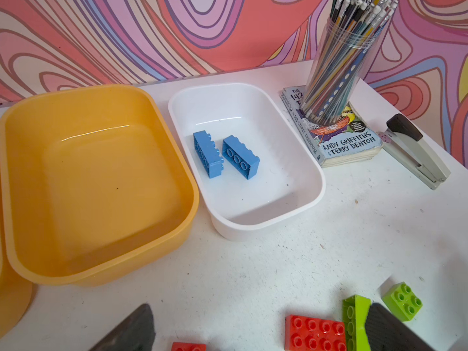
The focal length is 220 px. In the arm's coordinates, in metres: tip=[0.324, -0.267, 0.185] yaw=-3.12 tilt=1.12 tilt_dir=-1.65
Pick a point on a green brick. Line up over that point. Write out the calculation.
Green brick: at (401, 300)
Where the gripper would land: (225, 350)
Error right in the image ≈ 0.210 m
Error up in the image ≈ 0.046 m
Image right, in the arm's axes = (cos(yaw), sin(yaw)) = (cos(-3.12), sin(-3.12)) = (-1.000, -0.022)
Image up, in the arm's axes = (-sin(yaw), cos(yaw)) = (0.022, -1.000)
Move = error right × image right + error up × image up = 0.210 × (-1.000, -0.022) + 0.046 × (0.022, -1.000) = (-0.209, -0.051) m
New position = tip + move = (0.324, -0.267) + (-0.209, -0.051) = (0.115, -0.318) m
Distance to move = √((-0.209)² + (-0.051)²) = 0.215 m
Lined up already (within 0.02 m)? 0.215 ≥ 0.02, so no
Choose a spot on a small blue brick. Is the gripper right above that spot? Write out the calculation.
Small blue brick: at (235, 151)
Where the gripper would land: (225, 350)
Error right in the image ≈ -0.008 m, ignoring height (the point only appears right of the landing spot because of the viewpoint)
Error up in the image ≈ 0.231 m
Image right, in the arm's axes = (cos(yaw), sin(yaw)) = (cos(-3.12), sin(-3.12)) = (-1.000, -0.022)
Image up, in the arm's axes = (-sin(yaw), cos(yaw)) = (0.022, -1.000)
Move = error right × image right + error up × image up = -0.008 × (-1.000, -0.022) + 0.231 × (0.022, -1.000) = (0.013, -0.231) m
New position = tip + move = (0.324, -0.267) + (0.013, -0.231) = (0.337, -0.498) m
Distance to move = √(0.013² + (-0.231)²) = 0.231 m
Lined up (within 0.02 m)? 0.231 ≥ 0.02, so no
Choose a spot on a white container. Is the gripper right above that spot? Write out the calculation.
White container: at (229, 109)
Where the gripper would land: (225, 350)
Error right in the image ≈ -0.025 m
Error up in the image ≈ 0.337 m
Image right, in the arm's axes = (cos(yaw), sin(yaw)) = (cos(-3.12), sin(-3.12)) = (-1.000, -0.022)
Image up, in the arm's axes = (-sin(yaw), cos(yaw)) = (0.022, -1.000)
Move = error right × image right + error up × image up = -0.025 × (-1.000, -0.022) + 0.337 × (0.022, -1.000) = (0.032, -0.336) m
New position = tip + move = (0.324, -0.267) + (0.032, -0.336) = (0.356, -0.603) m
Distance to move = √(0.032² + (-0.336)²) = 0.338 m
Lined up (within 0.02 m)? 0.338 ≥ 0.02, so no
